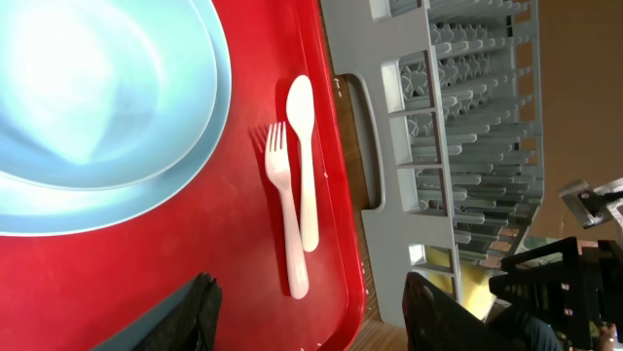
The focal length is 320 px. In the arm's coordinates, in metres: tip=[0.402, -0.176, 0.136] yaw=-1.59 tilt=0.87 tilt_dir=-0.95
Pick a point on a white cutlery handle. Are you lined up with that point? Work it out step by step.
White cutlery handle: at (295, 257)
Spot straight below the gripper: (152, 230)
Offset right in the image ≈ 0.118 m
Offset up in the image ≈ -0.035 m
Image right, in the arm's axes = (cos(yaw), sin(yaw)) = (cos(-1.59), sin(-1.59)) = (-0.019, -1.000)
Image up, in the arm's axes = (-sin(yaw), cos(yaw)) = (1.000, -0.019)
Move = offset right × image right + offset up × image up = 0.118 × (-0.019, -1.000) + (-0.035) × (1.000, -0.019) = (-0.037, -0.117) m
Goal = tip + move = (0.402, -0.176) + (-0.037, -0.117) = (0.365, -0.293) m
Length of the move = √((-0.037)² + (-0.117)²) = 0.123 m
Lined up (within 0.02 m)? 0.123 ≥ 0.02, so no
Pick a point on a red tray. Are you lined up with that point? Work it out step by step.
Red tray: at (83, 281)
Spot straight below the gripper: (152, 230)
Offset right in the image ≈ -0.037 m
Offset up in the image ≈ -0.025 m
Image right, in the arm's axes = (cos(yaw), sin(yaw)) = (cos(-1.59), sin(-1.59)) = (-0.019, -1.000)
Image up, in the arm's axes = (-sin(yaw), cos(yaw)) = (1.000, -0.019)
Move = offset right × image right + offset up × image up = -0.037 × (-0.019, -1.000) + (-0.025) × (1.000, -0.019) = (-0.024, 0.037) m
Goal = tip + move = (0.402, -0.176) + (-0.024, 0.037) = (0.378, -0.139) m
Length of the move = √((-0.024)² + 0.037²) = 0.044 m
Lined up (within 0.02 m)? 0.044 ≥ 0.02, so no
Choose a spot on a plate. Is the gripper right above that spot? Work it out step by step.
Plate: at (42, 213)
Spot straight below the gripper: (152, 230)
Offset right in the image ≈ -0.055 m
Offset up in the image ≈ 0.016 m
Image right, in the arm's axes = (cos(yaw), sin(yaw)) = (cos(-1.59), sin(-1.59)) = (-0.019, -1.000)
Image up, in the arm's axes = (-sin(yaw), cos(yaw)) = (1.000, -0.019)
Move = offset right × image right + offset up × image up = -0.055 × (-0.019, -1.000) + 0.016 × (1.000, -0.019) = (0.017, 0.055) m
Goal = tip + move = (0.402, -0.176) + (0.017, 0.055) = (0.419, -0.121) m
Length of the move = √(0.017² + 0.055²) = 0.058 m
Lined up (within 0.02 m)? 0.058 ≥ 0.02, so no
